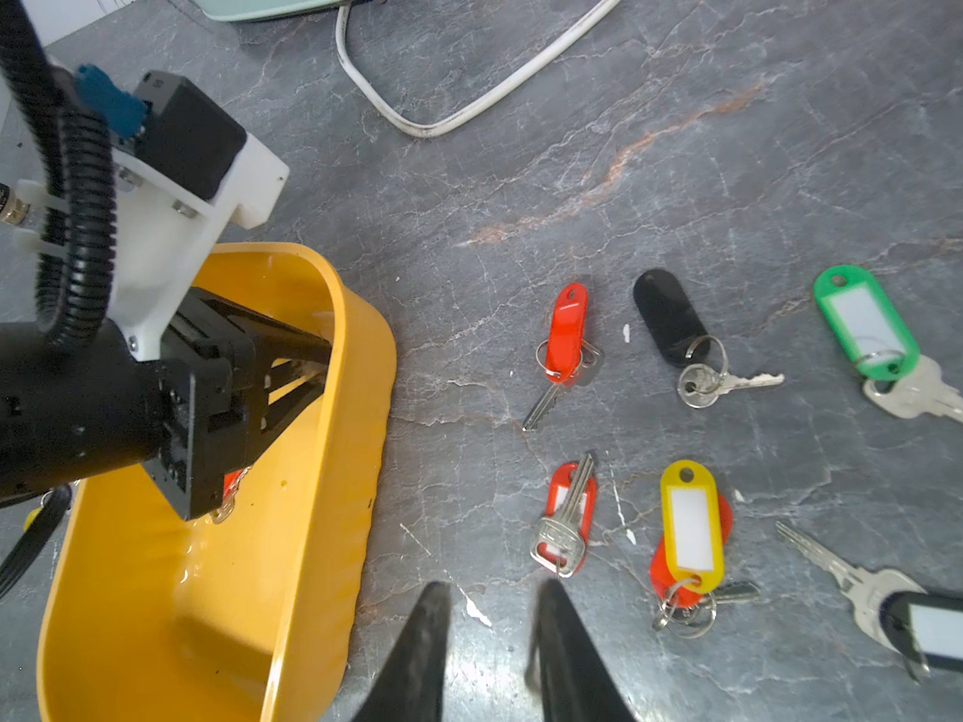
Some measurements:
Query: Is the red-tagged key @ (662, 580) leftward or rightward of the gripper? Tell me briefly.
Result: Confirmed: right.
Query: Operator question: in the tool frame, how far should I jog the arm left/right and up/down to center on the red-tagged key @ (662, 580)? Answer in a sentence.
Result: Move the gripper 0.072 m right and 0.069 m down.
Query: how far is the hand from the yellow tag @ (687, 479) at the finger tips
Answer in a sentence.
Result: Distance is 0.121 m.
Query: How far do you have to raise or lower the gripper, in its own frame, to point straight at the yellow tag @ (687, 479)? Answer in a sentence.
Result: The up/down move of the end effector in its own frame that lines it up with the yellow tag @ (687, 479) is 0.037 m down.
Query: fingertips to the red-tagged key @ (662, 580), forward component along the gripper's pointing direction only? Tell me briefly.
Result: 0.054 m forward.
